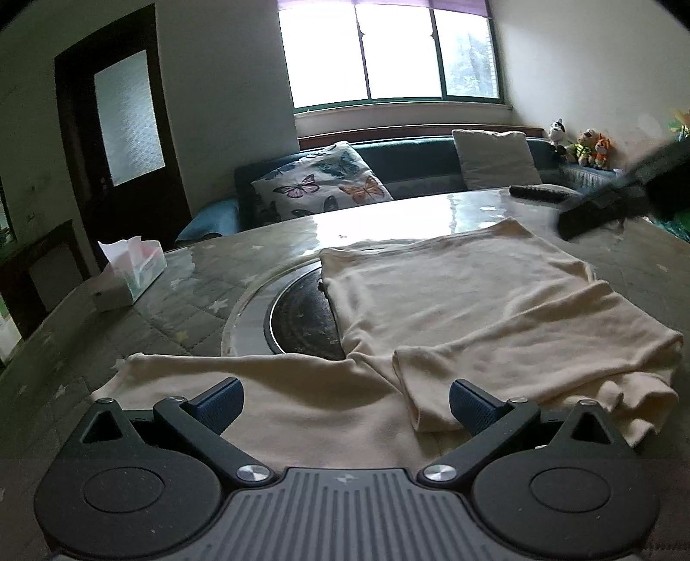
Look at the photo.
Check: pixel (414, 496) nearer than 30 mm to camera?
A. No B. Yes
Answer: A. No
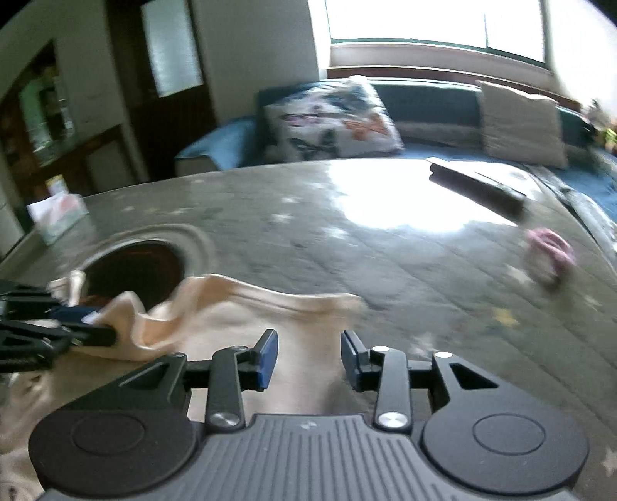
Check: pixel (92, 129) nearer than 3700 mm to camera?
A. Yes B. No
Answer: A. Yes
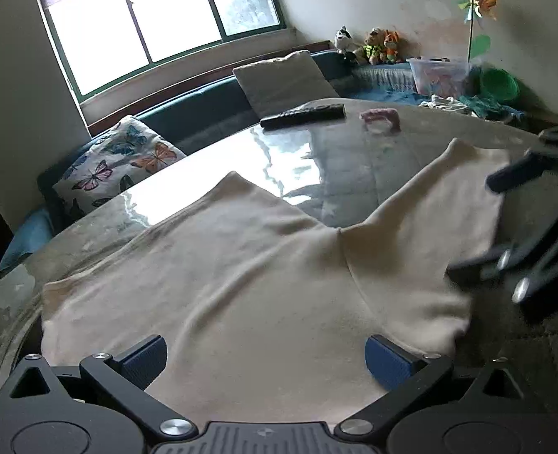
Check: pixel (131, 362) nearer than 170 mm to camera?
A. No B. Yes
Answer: B. Yes
